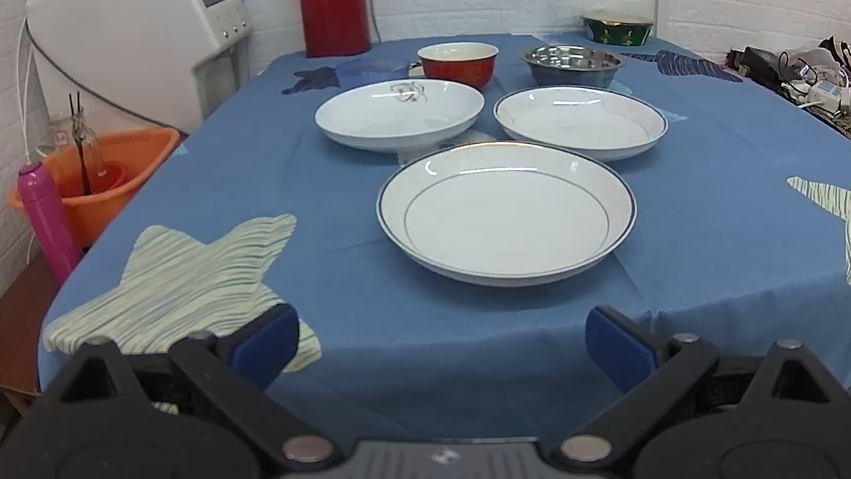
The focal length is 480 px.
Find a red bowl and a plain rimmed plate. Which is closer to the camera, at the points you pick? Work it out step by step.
Red bowl: at (468, 63), depth ~ 58.0 cm
Plain rimmed plate: at (485, 212), depth ~ 35.3 cm
Depths: 35.3 < 58.0
Answer: plain rimmed plate
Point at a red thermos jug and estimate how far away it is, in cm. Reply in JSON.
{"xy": [333, 8], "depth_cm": 87.0}
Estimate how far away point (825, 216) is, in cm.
33.0
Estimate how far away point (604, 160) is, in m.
0.407
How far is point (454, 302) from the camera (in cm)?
27.8
